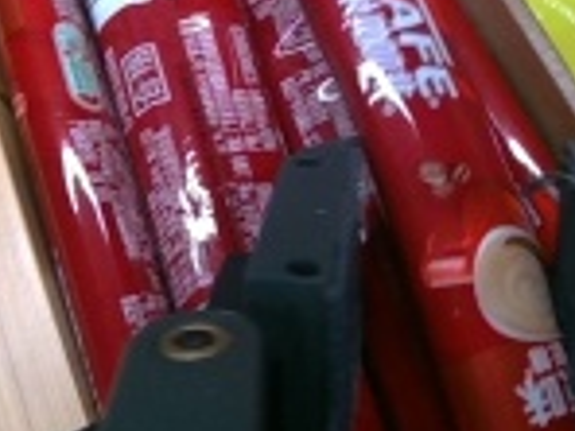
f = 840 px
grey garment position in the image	Not found.
the red coffee stick at (421, 114) depth from viewpoint	101 mm.
camera range to point (91, 13)	119 mm.
distance camera to point (491, 1)	114 mm.
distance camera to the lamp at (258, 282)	Not in frame.
